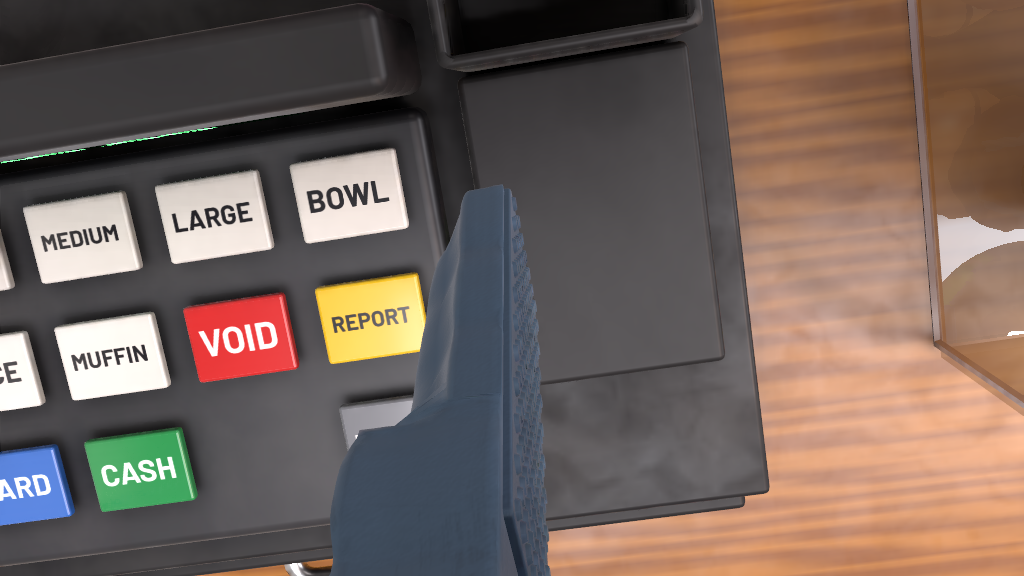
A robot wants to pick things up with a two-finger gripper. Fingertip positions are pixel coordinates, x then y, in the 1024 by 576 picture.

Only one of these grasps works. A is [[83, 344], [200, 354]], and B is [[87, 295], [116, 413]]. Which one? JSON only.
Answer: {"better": "B", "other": "finger_hits_object"}

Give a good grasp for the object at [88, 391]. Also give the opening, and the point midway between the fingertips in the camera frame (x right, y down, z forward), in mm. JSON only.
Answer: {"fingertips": [[111, 297], [131, 407]], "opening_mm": 48, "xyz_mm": [-162, 27, 400]}

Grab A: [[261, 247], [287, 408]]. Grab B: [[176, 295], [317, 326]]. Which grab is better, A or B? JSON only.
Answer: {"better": "B", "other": "blocked"}

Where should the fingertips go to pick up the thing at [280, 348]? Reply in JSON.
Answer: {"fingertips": [[231, 275], [260, 390]]}

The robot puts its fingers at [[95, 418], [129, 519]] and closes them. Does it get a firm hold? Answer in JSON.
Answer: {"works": true}

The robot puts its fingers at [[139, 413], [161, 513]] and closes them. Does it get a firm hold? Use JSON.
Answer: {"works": true}

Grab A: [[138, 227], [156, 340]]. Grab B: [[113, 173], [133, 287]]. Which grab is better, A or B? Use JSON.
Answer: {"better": "B", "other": "finger_hits_object"}

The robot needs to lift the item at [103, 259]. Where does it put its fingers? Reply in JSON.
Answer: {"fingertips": [[67, 175], [110, 293]]}

